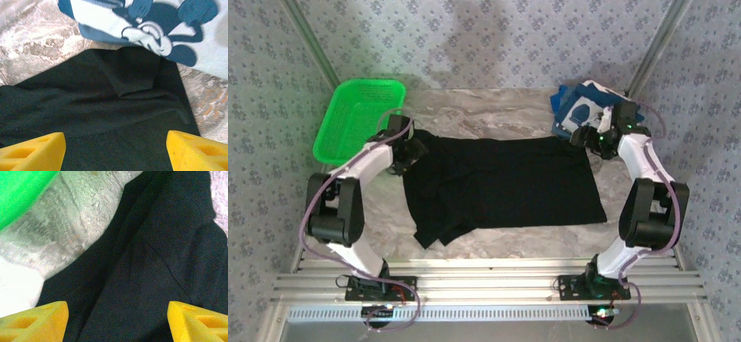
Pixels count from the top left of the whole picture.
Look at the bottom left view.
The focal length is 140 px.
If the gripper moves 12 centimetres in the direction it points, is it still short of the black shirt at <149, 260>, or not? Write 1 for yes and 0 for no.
0
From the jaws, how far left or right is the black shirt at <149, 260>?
Best guess: 3.5 centimetres right.
